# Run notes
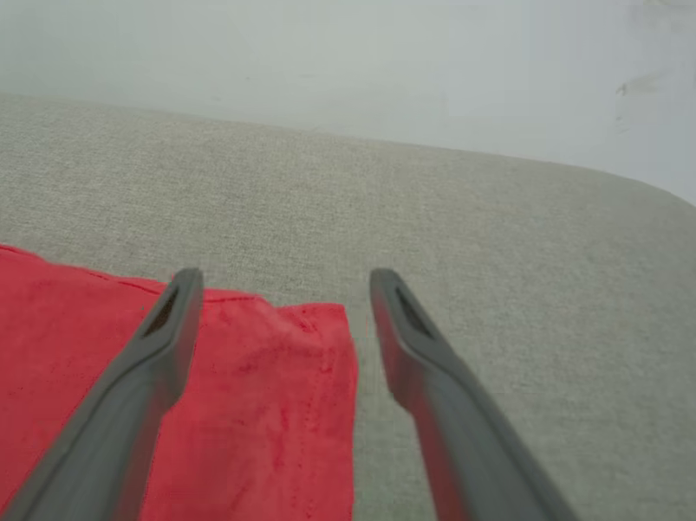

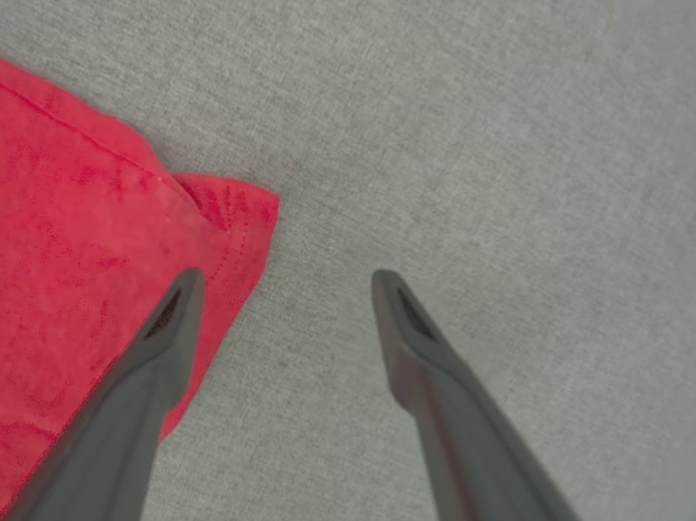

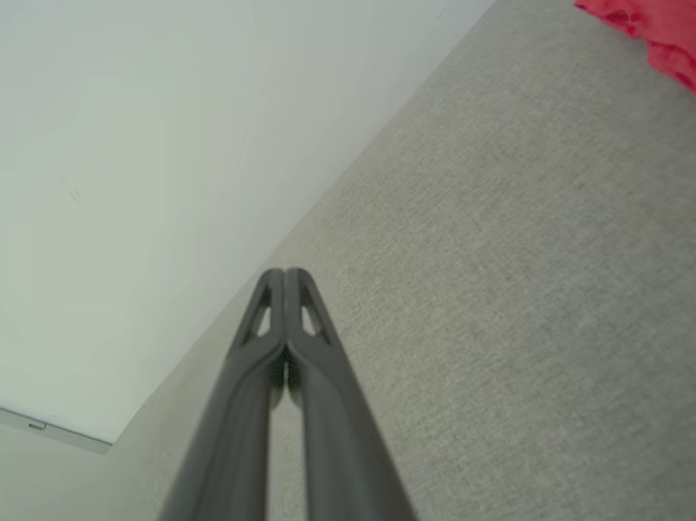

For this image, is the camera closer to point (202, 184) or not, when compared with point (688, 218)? No
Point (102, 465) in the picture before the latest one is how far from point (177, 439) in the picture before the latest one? 105 mm
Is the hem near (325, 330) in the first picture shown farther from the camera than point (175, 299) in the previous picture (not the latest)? Yes
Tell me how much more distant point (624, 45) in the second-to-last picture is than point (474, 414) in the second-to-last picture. 115 mm
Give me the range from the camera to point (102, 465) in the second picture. 58 mm
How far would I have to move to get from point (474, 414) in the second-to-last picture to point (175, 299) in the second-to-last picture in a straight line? 63 mm
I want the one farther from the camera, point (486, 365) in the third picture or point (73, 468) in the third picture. Point (73, 468) in the third picture
